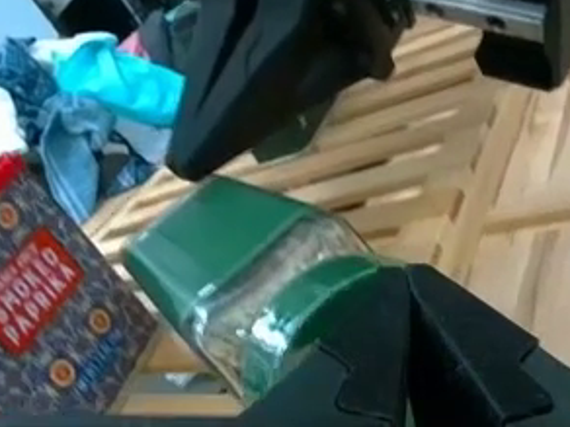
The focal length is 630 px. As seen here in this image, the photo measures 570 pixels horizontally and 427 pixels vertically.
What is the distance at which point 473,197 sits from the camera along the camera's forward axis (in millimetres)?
209

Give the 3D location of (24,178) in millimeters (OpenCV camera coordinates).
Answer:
(-81, -11, 205)

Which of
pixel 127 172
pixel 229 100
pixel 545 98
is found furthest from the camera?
pixel 127 172

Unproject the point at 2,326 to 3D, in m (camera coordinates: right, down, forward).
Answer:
(-0.080, 0.032, 0.187)

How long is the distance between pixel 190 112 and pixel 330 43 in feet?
0.17

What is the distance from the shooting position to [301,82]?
0.21 metres

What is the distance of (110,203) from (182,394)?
45.07 inches

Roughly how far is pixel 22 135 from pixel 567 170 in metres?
1.20

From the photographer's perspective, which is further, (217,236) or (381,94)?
(381,94)

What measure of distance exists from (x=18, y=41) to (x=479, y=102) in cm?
143.6

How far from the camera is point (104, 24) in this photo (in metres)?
4.78

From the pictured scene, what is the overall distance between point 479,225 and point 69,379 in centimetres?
13.9

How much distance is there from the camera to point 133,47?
1.55 m

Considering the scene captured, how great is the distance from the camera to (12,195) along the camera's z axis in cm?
20.0

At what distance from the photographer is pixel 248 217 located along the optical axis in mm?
157

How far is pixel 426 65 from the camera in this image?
0.32 metres

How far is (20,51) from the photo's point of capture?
1.44 m

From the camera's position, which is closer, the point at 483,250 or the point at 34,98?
the point at 483,250

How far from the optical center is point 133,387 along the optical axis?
0.708ft

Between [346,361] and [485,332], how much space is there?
0.02 m

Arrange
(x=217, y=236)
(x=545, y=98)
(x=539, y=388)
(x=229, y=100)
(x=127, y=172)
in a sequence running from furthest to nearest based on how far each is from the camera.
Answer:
(x=127, y=172)
(x=545, y=98)
(x=229, y=100)
(x=217, y=236)
(x=539, y=388)

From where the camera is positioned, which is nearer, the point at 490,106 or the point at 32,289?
the point at 32,289

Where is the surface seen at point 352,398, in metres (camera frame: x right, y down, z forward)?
(0.007, 0.018, 0.063)
